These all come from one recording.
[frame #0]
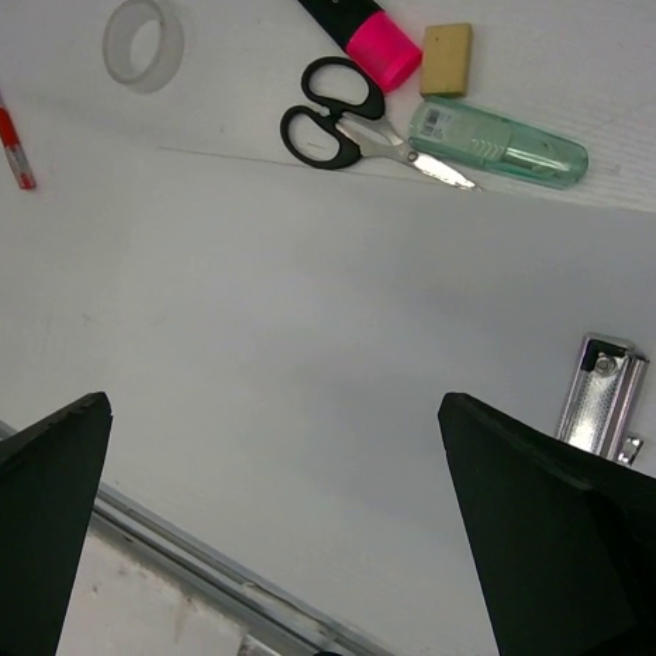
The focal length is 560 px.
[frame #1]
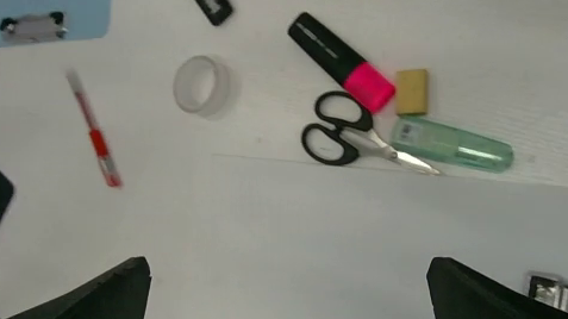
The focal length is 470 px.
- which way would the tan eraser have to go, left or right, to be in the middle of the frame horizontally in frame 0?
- left
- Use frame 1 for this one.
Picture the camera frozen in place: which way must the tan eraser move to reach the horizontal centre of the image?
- left
